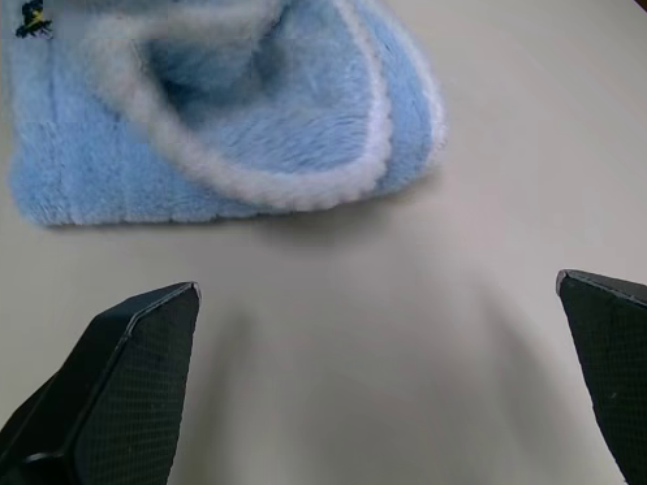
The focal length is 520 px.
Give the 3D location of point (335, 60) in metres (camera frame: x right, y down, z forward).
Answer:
(0.003, -0.051, 0.147)

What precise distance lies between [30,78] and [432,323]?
0.128 m

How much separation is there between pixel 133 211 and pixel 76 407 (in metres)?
0.077

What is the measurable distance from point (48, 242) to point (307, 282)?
0.218 ft

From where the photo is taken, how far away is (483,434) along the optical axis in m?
0.131

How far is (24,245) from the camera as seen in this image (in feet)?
0.403

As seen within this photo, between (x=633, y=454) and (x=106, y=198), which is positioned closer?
(x=633, y=454)

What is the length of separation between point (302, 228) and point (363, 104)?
3.9cm

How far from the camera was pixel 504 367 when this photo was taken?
0.147 m

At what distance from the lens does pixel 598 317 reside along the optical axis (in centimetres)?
8.9

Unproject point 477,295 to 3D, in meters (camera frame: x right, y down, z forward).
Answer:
(0.049, 0.017, 0.161)

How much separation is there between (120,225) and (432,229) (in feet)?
0.318

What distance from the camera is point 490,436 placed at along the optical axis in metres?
0.131

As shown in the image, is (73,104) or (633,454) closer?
(633,454)

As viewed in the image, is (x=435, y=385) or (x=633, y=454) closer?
(x=633, y=454)

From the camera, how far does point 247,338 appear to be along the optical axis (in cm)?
12.9

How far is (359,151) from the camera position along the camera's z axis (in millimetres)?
132

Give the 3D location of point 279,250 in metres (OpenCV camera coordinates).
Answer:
(-0.013, 0.002, 0.146)

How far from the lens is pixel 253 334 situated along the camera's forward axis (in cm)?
13.0

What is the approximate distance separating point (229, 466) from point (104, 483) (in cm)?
5.3

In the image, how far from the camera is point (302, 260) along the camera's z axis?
0.147 metres
